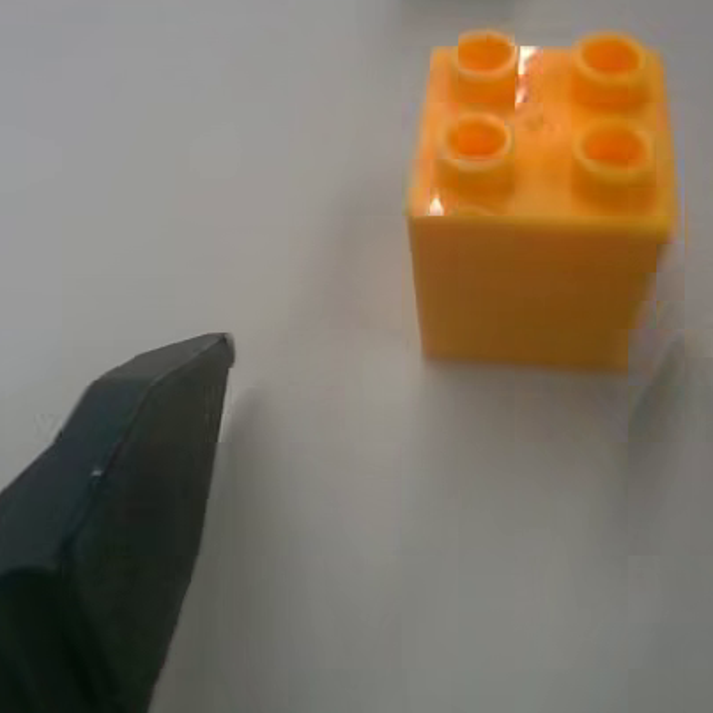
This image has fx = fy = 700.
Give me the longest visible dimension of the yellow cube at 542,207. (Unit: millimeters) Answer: 47 mm
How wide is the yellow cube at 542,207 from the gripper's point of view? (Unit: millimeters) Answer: 32 mm
